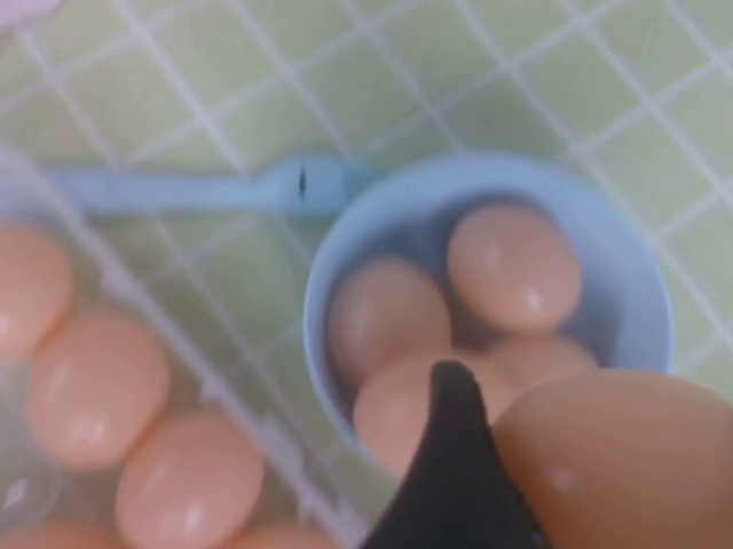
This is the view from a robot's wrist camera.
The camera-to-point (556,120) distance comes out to 304 millimetres.
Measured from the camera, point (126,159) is 292 millimetres away.
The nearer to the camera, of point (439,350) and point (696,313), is point (439,350).
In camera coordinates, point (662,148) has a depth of 303 millimetres.
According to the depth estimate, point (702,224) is 295 millimetres from the camera.
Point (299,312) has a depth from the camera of 279 millimetres.
